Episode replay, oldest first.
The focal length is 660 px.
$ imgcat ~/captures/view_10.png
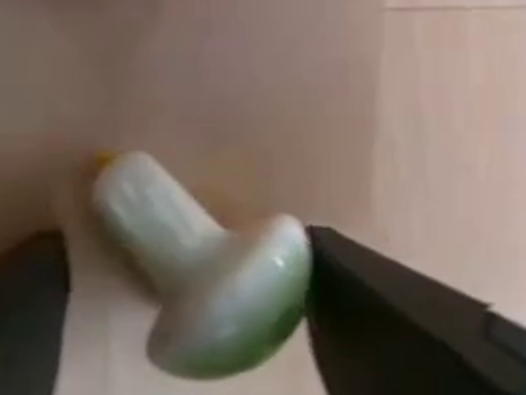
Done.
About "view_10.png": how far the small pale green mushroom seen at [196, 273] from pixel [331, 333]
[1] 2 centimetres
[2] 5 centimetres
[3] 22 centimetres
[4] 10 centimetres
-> 1
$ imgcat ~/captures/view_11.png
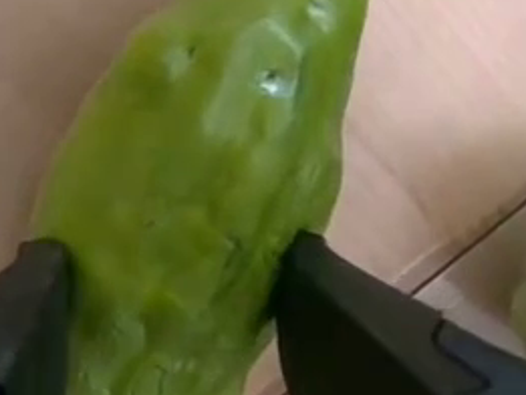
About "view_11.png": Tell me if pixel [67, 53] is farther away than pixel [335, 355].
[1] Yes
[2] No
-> 1
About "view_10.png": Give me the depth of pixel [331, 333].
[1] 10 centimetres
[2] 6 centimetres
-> 1
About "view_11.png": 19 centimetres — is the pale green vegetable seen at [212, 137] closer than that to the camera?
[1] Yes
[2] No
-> 1
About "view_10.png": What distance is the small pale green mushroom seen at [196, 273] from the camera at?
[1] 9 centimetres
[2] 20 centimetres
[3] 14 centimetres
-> 1
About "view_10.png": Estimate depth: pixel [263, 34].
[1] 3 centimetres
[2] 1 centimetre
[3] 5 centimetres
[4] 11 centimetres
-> 4
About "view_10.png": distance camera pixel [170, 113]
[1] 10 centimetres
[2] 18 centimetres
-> 1
